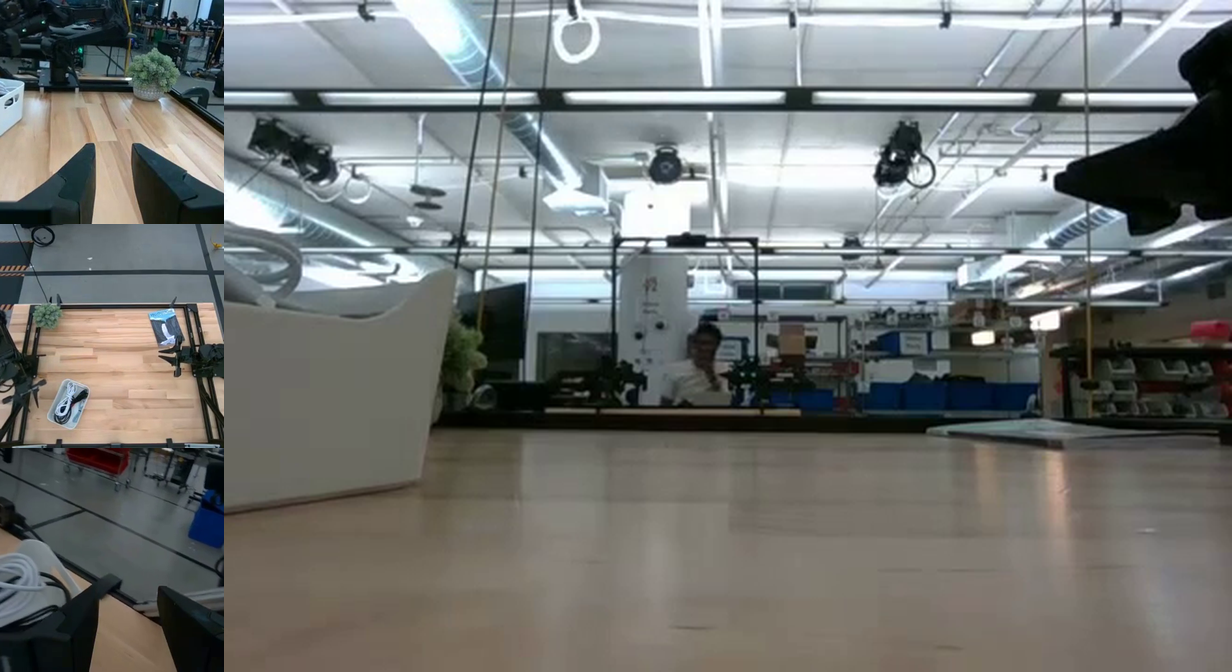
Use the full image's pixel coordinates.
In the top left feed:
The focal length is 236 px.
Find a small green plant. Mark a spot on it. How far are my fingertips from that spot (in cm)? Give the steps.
Where the fingertips would meet: at (117, 150), depth ≈ 10.9 cm
Small green plant: at (154, 70), depth ≈ 66.1 cm
Forward = object depth - fingertip depth = 66.1 - 10.9 = 55.2 cm
Right of the fingertips ≈ 15.5 cm
Down from the fingertips ≈ -13.1 cm
Distance = √(forward² + right² + down²) = √(55.2² + 15.5² + (-13.1)²) = 58.8 cm
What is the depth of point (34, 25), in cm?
61.0
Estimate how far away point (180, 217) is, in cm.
6.0
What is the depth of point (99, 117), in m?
0.59
